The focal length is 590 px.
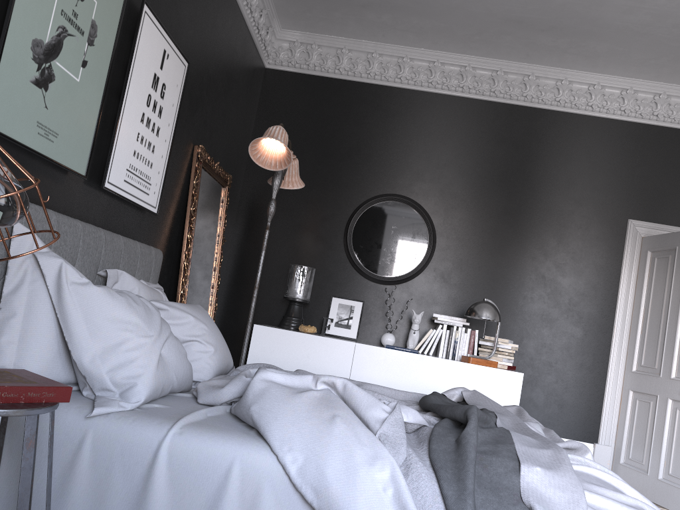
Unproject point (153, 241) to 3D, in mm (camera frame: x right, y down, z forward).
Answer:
(-1290, -175, 4063)

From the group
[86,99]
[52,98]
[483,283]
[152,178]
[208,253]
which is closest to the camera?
[52,98]

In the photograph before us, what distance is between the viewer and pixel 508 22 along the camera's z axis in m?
5.22

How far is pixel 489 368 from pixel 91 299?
12.1ft

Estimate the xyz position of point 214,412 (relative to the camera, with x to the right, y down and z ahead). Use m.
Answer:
(-0.51, 0.59, 2.37)

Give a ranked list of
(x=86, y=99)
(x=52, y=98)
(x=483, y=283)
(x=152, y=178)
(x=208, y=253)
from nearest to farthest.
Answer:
(x=52, y=98), (x=86, y=99), (x=152, y=178), (x=208, y=253), (x=483, y=283)

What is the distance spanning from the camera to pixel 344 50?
6091mm

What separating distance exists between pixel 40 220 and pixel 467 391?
2.45 metres

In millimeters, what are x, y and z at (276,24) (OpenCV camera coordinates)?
(-641, -2446, 5954)

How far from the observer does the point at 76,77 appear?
2.74 m

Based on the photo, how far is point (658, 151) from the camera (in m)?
5.86

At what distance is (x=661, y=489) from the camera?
494 cm

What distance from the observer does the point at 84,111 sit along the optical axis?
2.85 meters

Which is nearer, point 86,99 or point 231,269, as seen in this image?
point 86,99

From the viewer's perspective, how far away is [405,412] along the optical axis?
93.2 inches

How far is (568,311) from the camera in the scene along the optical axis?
5746mm

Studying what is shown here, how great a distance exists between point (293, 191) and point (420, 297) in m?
1.67

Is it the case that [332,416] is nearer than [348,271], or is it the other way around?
[332,416]

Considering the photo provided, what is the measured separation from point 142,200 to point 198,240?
1.10m

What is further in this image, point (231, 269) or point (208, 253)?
point (231, 269)

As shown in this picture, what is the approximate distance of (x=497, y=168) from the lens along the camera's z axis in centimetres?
594

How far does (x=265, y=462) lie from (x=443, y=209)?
4.32 metres

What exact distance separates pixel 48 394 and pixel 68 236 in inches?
47.6
